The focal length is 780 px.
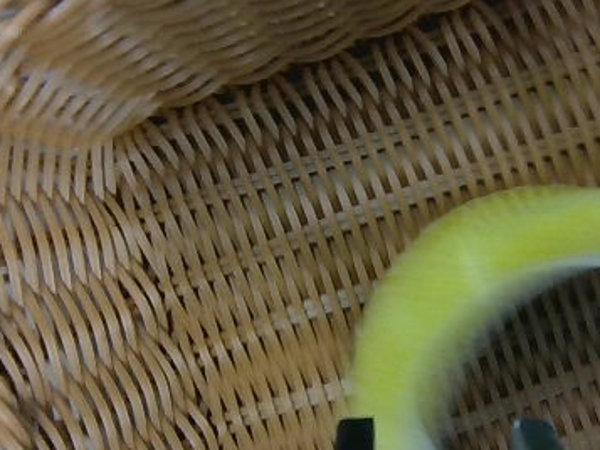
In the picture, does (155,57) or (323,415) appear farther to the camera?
(323,415)

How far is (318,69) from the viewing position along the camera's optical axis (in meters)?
0.238

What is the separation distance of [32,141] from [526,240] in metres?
0.136

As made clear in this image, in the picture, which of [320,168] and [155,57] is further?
[320,168]

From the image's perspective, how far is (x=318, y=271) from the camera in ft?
0.797

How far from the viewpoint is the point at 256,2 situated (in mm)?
201

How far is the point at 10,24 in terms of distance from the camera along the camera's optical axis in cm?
18.3

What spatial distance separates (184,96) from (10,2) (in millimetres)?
64

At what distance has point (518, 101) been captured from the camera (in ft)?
0.761

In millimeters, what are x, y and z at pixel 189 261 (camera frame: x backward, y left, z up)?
(-247, 34, -11)

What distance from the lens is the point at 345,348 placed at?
24.3 cm

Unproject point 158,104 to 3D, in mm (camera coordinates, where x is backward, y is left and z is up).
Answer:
(-237, 42, 36)

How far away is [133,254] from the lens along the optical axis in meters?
0.244

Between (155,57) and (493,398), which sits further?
(493,398)

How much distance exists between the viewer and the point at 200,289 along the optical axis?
9.74 inches

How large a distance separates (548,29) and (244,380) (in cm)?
14.3

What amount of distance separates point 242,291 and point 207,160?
4.2 cm

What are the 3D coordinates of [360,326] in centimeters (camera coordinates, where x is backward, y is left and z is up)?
(-24.2, -1.9, -3.1)

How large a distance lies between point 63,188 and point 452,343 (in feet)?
0.390

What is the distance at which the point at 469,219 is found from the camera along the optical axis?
0.679 feet

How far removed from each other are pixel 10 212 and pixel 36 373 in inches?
1.70
